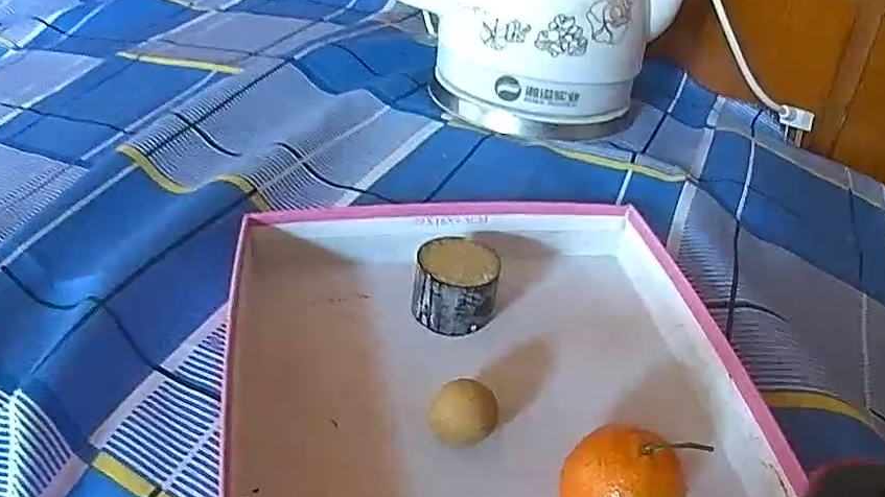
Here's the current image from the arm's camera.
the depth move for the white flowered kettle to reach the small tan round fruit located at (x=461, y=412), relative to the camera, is closer
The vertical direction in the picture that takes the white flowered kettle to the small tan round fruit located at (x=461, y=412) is down.
